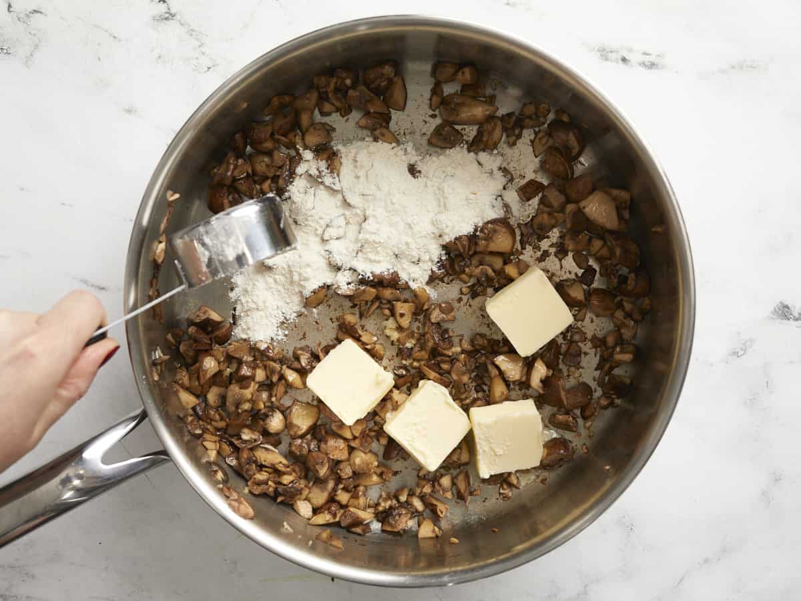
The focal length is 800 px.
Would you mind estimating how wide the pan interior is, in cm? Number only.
27.1
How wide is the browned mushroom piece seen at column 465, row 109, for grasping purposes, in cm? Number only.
1.4
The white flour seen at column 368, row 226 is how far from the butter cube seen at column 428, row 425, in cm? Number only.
10.2
